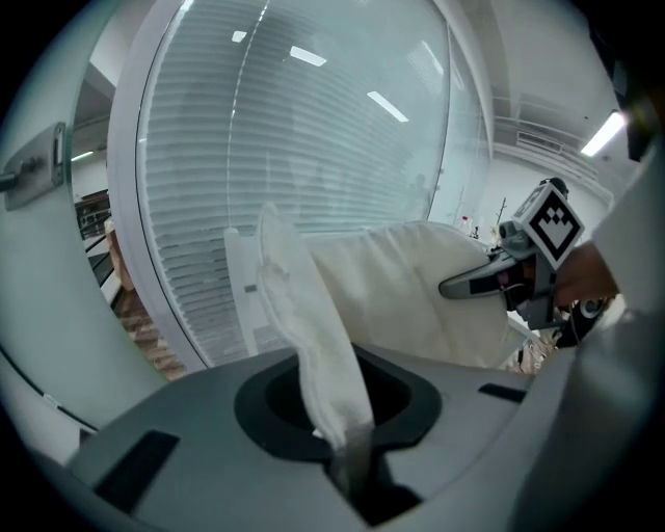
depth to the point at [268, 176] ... 28.6 centimetres
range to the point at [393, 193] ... 53.7 centimetres
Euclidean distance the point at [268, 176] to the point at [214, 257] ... 20.5 centimetres
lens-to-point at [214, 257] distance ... 28.7 centimetres
